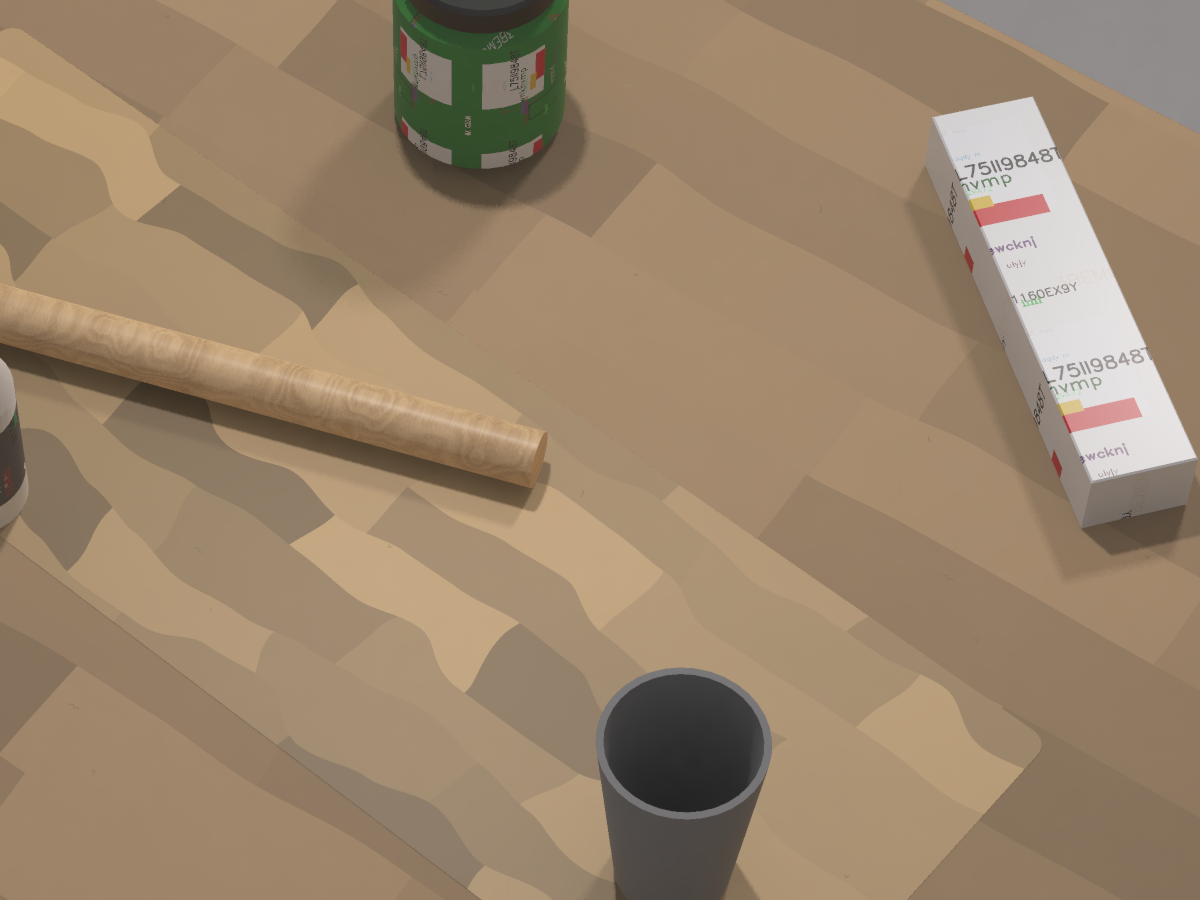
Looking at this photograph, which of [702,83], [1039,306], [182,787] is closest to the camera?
[182,787]

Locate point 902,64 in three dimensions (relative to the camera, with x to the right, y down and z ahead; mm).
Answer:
(139, -177, 1862)

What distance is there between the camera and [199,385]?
172.2 centimetres

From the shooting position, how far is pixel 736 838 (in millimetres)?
1556

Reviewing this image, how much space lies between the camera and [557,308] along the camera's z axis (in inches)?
69.85

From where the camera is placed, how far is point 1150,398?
67.44 inches

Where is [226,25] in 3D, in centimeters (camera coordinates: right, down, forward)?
(-17.2, -19.6, 186.3)

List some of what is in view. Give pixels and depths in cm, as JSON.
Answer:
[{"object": "cup", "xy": [680, 768], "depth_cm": 159.9}]

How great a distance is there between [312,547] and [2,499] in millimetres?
130

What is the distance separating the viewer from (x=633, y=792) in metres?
1.599

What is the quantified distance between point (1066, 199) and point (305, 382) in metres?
0.345

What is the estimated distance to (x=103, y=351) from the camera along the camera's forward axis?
5.667 feet

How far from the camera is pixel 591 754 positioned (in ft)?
5.391

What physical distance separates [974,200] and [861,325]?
74 millimetres

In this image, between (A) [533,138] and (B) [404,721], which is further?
(A) [533,138]

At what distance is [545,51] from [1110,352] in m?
0.278

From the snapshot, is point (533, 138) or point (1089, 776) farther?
point (533, 138)

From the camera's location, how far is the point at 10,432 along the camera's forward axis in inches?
65.27
